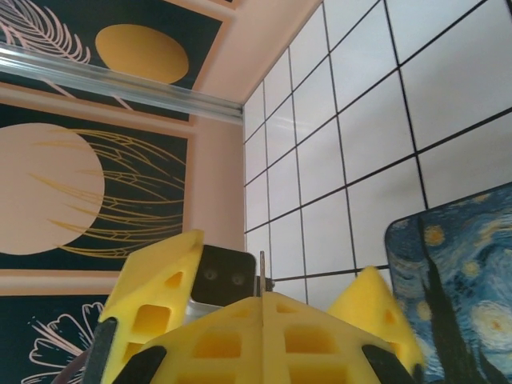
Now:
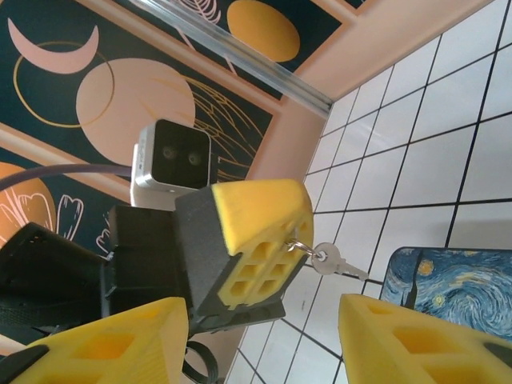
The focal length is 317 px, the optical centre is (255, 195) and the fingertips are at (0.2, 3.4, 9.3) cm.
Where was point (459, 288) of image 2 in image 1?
[490, 244]
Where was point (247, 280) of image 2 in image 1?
out of view
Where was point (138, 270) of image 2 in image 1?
out of view
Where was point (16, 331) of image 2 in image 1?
out of view
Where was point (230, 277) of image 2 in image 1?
out of view
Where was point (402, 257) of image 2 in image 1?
[398, 233]
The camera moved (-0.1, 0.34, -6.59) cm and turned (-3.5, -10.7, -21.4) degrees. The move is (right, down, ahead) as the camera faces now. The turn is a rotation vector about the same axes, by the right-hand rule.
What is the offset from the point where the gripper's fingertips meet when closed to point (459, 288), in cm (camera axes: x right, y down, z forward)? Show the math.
Match in image 1: (490, 244)
Lens distortion: small
Corrected for the turn = (490, 244) rotated by (3.5, 10.7, 21.4) degrees = (552, 338)
Parallax in x = 552 − 459 = 93 px
Pixels from centre = 552 − 255 = 297 px
Depth = (focal length × move right − pixels from centre × move ahead) / parallax = (317 × (-0.1) − 297 × (-6.59)) / 93 = (-31.7 − (-1957.23)) / 93 = 1925.53 / 93 = 20.7 cm
Right of the camera ≈ 13.5 cm
Down from the camera ≈ 6.2 cm
Offset = (right, down, depth) − fingertips = (13.5, 6.2, 20.7) − (0.2, 3.4, 9.3) = (13.3, 2.8, 11.4) cm
Would the fingertips close on that exact spot? no
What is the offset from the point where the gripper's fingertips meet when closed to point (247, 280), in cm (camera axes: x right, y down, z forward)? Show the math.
Match in image 1: out of view, so can't triangulate
Estimated depth ≈ 14.2 cm
Right of the camera = (x − centre x) × depth / focal length = (247 − 255) × 14.2 / 317 = -0.4 cm
Down from the camera = (y − centre y) × depth / focal length = (280 − 195) × 14.2 / 317 = 3.8 cm
Offset = (right, down, depth) − fingertips = (-0.4, 3.8, 14.2) − (0.2, 3.4, 9.3) = (-0.6, 0.4, 4.9) cm
Would the fingertips close on that exact spot? no
